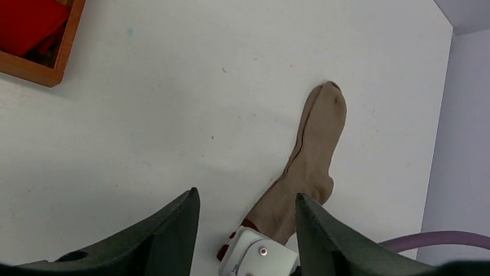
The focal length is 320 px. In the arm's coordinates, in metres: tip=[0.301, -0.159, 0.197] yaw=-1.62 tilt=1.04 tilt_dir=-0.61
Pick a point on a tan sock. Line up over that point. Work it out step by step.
Tan sock: pixel (306, 170)
Going straight down, the gripper lands at: (115, 168)
Gap right in the picture ≈ 0.257 m
Gap up in the picture ≈ -0.015 m
Picture right, in the arm's axes = (cos(yaw), sin(yaw)) = (cos(-1.62), sin(-1.62)) = (-0.049, -0.999)
Picture up, in the arm's axes = (-sin(yaw), cos(yaw)) = (0.999, -0.049)
Move = gap right × picture right + gap up × picture up = 0.257 × (-0.049, -0.999) + (-0.015) × (0.999, -0.049) = (-0.028, -0.256) m
Goal = tip + move = (0.301, -0.159) + (-0.028, -0.256) = (0.273, -0.415) m
Distance to move = √((-0.028)² + (-0.256)²) = 0.258 m
Lined up before the move (within 0.02 m)? 0.258 ≥ 0.02, so no
